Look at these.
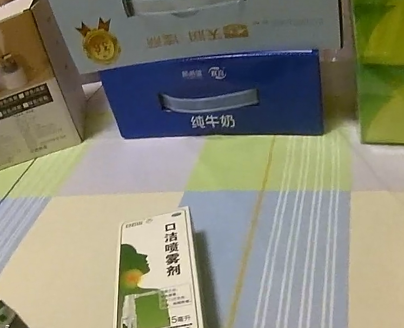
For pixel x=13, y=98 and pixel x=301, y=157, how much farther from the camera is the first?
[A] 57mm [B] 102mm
[A]

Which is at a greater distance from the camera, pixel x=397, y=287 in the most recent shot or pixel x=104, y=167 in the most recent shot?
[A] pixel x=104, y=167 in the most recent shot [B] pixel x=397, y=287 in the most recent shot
[A]

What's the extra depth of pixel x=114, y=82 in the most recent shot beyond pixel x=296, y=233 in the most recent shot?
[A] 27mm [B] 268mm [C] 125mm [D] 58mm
[C]

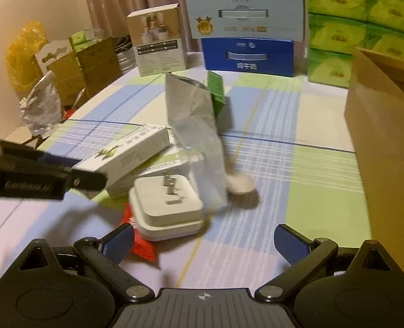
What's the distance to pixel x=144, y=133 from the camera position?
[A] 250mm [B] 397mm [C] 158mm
[A]

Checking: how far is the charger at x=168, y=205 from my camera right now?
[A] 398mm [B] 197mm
[B]

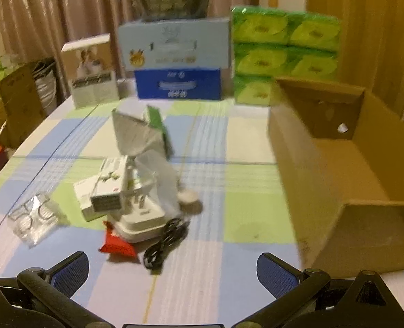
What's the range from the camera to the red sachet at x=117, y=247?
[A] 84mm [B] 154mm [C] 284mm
[C]

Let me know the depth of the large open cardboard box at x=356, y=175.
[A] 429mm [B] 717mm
[A]

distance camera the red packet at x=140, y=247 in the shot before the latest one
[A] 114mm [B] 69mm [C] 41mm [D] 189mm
[D]

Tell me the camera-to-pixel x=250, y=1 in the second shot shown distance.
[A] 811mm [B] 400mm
[B]

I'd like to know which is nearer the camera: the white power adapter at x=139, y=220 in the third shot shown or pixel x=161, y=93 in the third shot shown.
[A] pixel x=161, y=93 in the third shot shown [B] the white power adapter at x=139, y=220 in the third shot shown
[B]

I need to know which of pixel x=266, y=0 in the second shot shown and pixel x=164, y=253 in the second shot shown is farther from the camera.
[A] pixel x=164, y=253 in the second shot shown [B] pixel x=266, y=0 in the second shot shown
[B]

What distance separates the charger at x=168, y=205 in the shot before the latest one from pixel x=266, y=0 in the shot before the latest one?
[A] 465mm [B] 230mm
[A]

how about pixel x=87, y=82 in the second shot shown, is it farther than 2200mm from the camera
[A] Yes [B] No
[B]

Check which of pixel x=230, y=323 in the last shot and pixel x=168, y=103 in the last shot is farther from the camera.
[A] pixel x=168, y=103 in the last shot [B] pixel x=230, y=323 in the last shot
[A]

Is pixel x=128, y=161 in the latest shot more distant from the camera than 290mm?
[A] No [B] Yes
[B]

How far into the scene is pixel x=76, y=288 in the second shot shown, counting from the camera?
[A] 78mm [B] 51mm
[B]

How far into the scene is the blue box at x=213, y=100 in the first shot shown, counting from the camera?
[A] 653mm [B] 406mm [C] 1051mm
[B]

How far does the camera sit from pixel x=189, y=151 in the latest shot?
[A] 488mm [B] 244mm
[A]

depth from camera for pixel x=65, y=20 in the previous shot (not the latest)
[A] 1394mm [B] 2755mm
[A]

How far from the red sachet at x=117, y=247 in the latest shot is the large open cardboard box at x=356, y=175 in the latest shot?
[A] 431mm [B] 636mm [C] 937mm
[A]

